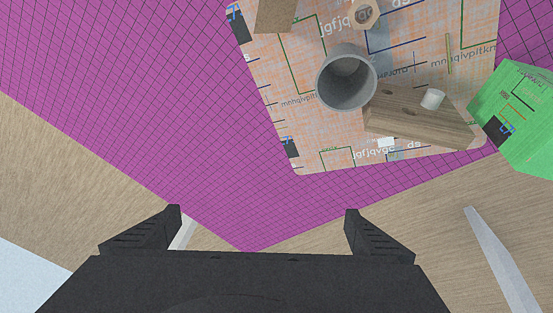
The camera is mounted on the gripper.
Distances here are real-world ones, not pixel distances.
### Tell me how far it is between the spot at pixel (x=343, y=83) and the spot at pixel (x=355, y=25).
roughly 7 centimeters

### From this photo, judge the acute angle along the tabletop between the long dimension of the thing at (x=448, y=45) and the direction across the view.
roughly 65 degrees

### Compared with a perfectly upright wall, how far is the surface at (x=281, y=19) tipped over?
roughly 35 degrees

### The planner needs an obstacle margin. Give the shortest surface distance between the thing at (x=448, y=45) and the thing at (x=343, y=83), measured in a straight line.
roughly 9 centimeters

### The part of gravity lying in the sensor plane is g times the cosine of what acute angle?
roughly 50 degrees

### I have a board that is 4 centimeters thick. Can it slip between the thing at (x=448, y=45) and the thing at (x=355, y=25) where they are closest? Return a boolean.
true

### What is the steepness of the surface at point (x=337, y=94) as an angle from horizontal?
roughly 83 degrees

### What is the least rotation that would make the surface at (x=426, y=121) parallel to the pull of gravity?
roughly 0 degrees

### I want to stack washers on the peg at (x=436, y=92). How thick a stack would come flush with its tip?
roughly 2 centimeters

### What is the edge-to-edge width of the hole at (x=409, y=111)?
roughly 2 centimeters

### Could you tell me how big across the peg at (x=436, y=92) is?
roughly 2 centimeters

